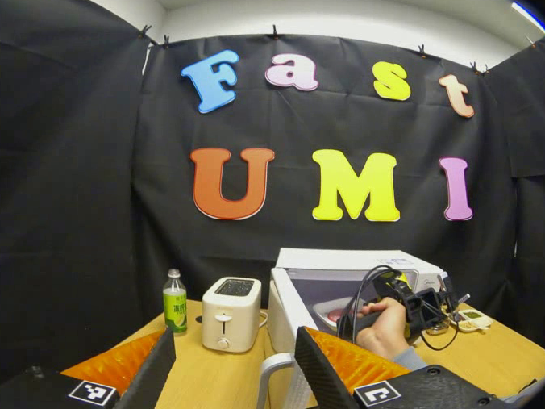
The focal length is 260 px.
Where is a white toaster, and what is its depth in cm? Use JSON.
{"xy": [231, 313], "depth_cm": 54.8}
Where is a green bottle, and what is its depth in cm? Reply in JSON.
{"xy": [174, 310], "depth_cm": 61.5}
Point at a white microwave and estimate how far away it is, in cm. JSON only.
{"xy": [359, 266], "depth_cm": 57.1}
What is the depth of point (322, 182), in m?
0.95
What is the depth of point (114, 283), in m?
0.89
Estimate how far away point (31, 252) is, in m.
0.62
